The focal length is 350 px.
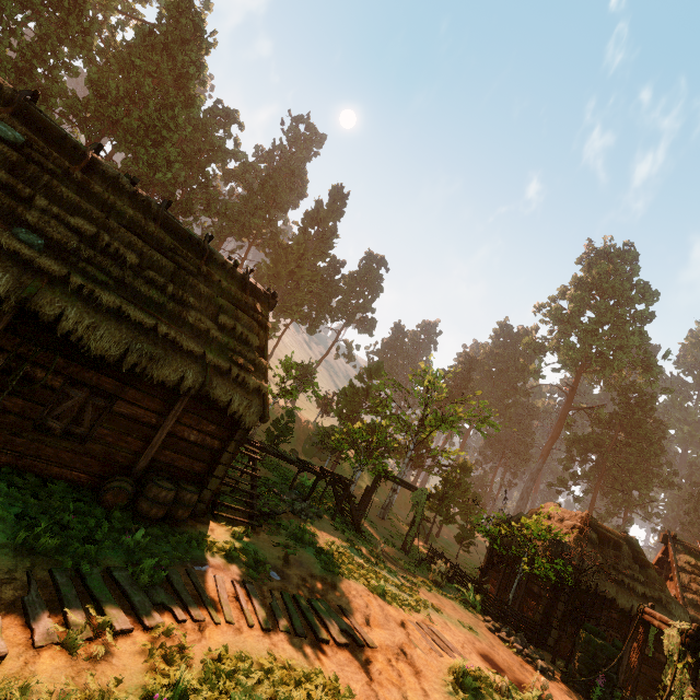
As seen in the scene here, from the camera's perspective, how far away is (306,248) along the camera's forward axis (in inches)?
1946

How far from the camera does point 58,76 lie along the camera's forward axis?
89.1 ft

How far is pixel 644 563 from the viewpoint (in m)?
17.4

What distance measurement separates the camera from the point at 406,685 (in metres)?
7.20

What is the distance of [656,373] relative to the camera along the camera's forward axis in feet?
158

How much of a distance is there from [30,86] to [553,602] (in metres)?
44.6

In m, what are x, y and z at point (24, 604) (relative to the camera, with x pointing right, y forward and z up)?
(-4.20, 4.52, -3.28)

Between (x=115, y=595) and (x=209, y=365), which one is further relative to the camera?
(x=209, y=365)

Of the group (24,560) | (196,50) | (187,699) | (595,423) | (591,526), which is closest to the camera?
(187,699)

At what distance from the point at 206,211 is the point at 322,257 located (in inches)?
652

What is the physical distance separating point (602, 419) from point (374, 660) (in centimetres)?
5847

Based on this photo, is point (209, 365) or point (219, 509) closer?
point (209, 365)

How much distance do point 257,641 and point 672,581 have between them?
86.2ft

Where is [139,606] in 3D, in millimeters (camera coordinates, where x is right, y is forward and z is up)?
(-3280, 5453, -3996)

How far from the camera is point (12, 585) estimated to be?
186 inches

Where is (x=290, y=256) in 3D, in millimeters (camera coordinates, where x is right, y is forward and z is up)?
(-8516, 50000, 13359)

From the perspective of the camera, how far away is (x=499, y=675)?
28.6 feet

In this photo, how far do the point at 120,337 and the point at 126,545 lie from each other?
438 centimetres

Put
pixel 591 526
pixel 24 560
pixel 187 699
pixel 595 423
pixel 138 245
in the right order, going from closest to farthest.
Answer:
1. pixel 187 699
2. pixel 24 560
3. pixel 138 245
4. pixel 591 526
5. pixel 595 423

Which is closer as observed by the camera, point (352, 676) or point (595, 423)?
point (352, 676)

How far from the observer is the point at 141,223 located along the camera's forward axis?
10.7 meters

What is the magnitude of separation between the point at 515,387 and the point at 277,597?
62.3 m

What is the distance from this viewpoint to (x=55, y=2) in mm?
25016
